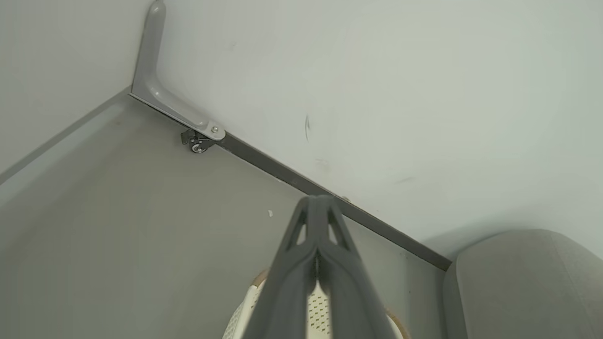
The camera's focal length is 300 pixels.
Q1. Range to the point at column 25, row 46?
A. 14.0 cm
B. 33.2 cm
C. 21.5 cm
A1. B.

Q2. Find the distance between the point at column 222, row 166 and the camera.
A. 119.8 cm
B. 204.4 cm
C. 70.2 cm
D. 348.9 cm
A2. C.

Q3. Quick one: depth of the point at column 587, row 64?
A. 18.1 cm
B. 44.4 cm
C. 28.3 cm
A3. B.

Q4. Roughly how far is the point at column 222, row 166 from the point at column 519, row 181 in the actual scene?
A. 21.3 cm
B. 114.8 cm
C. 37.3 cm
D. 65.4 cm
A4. D.

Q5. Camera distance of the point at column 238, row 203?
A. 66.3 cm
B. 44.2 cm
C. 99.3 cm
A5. A.

